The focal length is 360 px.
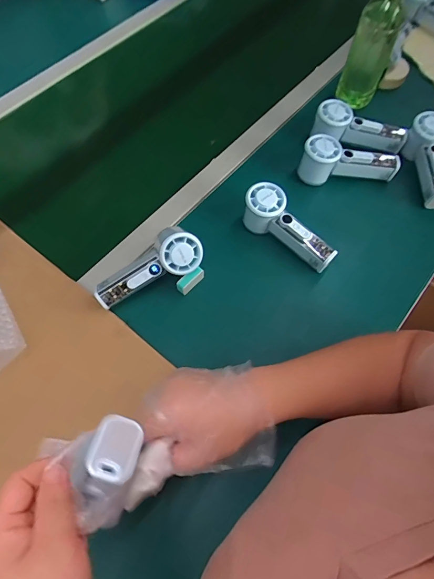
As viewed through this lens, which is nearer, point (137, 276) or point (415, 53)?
point (137, 276)

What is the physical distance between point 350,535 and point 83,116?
1.354 m

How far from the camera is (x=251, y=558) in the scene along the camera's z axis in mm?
251

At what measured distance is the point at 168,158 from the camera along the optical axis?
141.0 cm

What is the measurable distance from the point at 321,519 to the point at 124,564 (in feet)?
0.905

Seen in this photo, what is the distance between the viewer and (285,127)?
0.610 metres

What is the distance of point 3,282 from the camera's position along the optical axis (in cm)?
51.1

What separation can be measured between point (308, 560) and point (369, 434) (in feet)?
0.319

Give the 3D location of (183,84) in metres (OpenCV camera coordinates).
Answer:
(-0.111, -0.680, 1.177)

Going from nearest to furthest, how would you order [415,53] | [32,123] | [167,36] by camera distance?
1. [415,53]
2. [167,36]
3. [32,123]

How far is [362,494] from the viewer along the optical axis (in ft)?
0.795

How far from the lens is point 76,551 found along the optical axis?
23.6 centimetres

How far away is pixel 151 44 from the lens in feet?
3.649

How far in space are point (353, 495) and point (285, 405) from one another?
0.310ft

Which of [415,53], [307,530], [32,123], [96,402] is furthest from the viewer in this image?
[32,123]

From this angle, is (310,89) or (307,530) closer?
(307,530)

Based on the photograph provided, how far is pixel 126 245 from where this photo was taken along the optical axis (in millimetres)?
555

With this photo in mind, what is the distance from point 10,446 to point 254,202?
17.24 inches

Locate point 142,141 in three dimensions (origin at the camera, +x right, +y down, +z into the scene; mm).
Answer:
(-290, -573, 1375)

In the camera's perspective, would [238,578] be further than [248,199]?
No

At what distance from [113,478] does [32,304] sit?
0.333 meters

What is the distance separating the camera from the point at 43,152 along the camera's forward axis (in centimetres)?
126.9

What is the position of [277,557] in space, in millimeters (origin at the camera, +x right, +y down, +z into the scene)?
(41, 182, 241)
